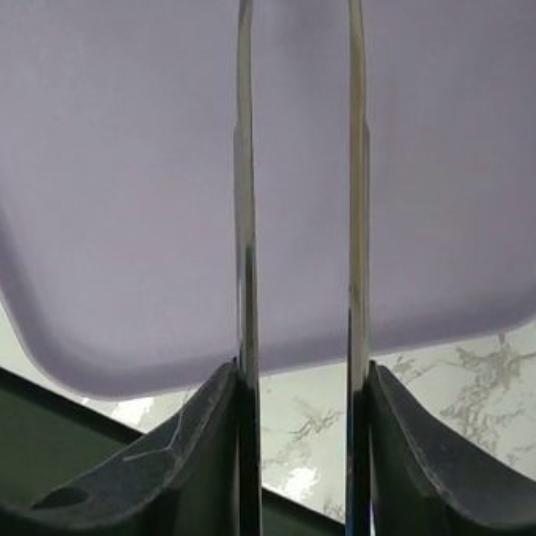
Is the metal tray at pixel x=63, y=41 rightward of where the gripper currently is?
nope
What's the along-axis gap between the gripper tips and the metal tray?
11.3 cm
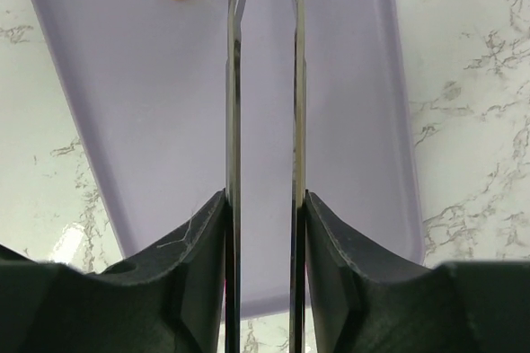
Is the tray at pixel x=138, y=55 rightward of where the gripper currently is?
nope
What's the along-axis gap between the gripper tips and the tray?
12.1 cm
